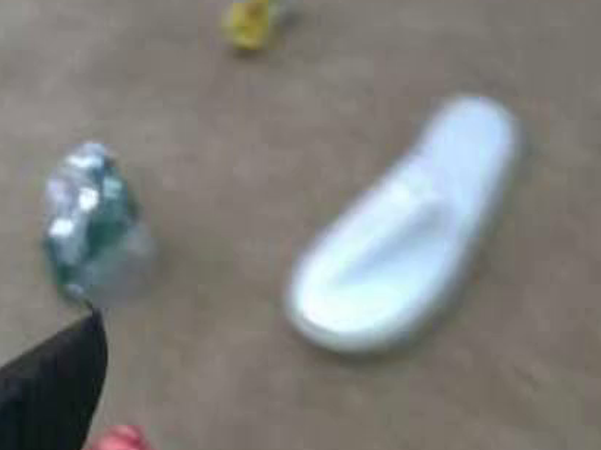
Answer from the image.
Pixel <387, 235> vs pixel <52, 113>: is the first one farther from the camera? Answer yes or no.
No
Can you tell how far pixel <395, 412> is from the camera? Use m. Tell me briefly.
About 0.464 metres.
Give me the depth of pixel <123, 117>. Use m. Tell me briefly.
Somewhere near 0.748 metres.
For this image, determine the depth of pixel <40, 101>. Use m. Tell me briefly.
The depth is 0.797 metres.
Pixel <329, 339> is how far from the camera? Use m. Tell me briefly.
Roughly 0.487 metres.
